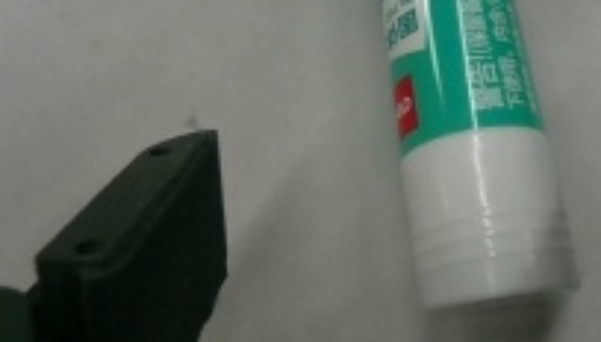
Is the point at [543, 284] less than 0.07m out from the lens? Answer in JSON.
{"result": false}
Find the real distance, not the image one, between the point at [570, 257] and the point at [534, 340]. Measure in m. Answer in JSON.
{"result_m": 0.025}
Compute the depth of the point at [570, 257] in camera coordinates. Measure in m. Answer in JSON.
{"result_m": 0.095}
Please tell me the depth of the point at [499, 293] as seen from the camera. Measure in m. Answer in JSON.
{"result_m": 0.092}
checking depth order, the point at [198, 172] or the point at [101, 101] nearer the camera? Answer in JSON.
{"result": "point at [198, 172]"}
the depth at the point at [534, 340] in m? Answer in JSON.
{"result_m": 0.113}
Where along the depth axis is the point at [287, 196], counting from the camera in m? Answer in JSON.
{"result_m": 0.124}
